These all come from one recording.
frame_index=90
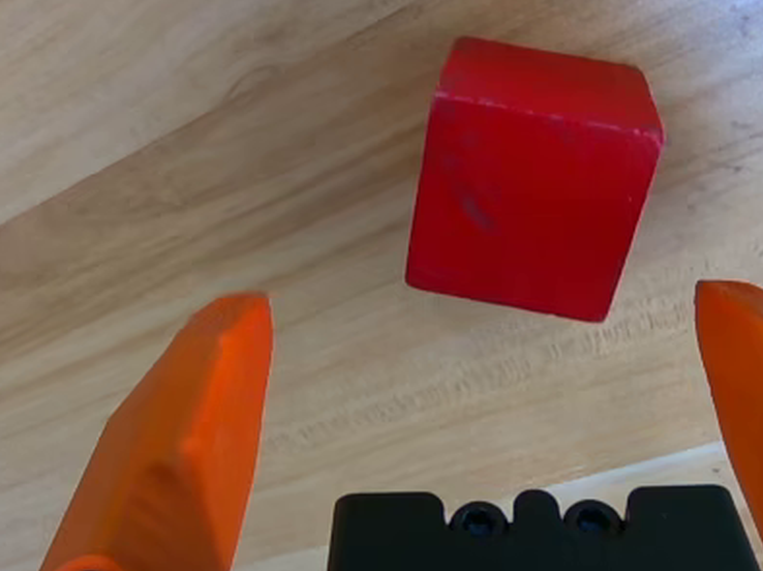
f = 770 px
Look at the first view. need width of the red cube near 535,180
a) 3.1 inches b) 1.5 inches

b) 1.5 inches

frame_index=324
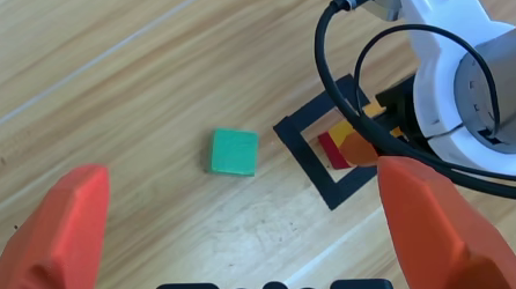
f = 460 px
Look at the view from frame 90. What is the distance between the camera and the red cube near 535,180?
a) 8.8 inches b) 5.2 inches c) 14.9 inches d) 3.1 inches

b) 5.2 inches

